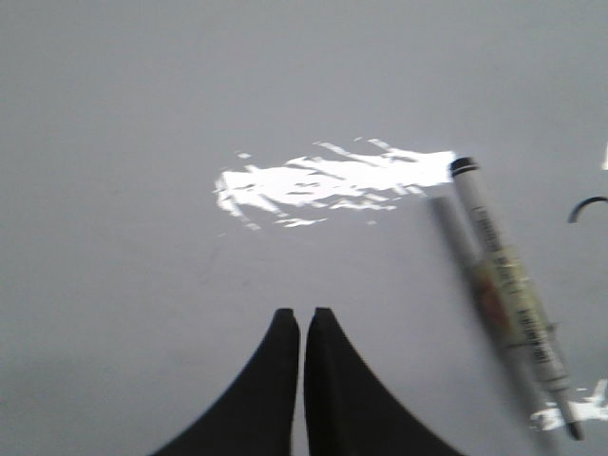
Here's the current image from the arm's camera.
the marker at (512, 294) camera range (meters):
0.215
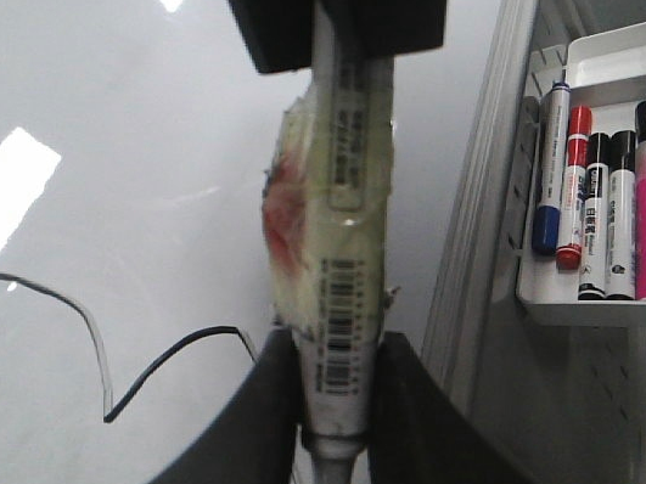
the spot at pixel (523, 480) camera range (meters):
0.071
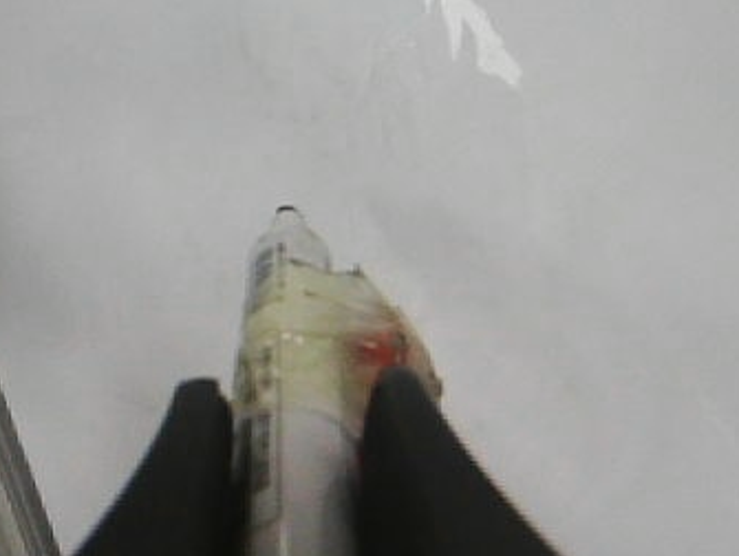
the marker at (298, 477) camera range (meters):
0.103
